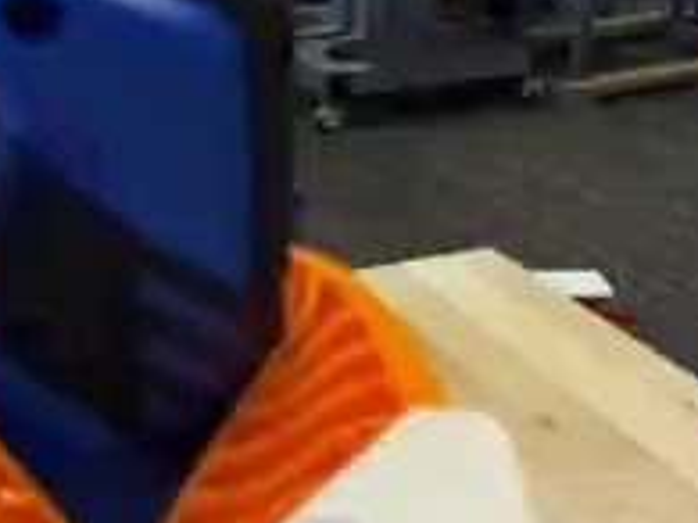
From the camera's viewpoint, is the surface at (434,152) closer in than the surface at (366,41)? Answer: Yes
Tell me the distance from the camera to the surface at (377,180). Use a full sentence. Answer: In this image, the depth of the surface at (377,180) is roughly 3.28 m.
quick check: the surface at (374,69) or the surface at (685,295) closer to cam? Use a full sentence. Answer: Depth-wise, of the surface at (374,69) and the surface at (685,295), the nearer is the surface at (685,295).
I need to know: is the surface at (413,134) over 8 m from the camera? Answer: No
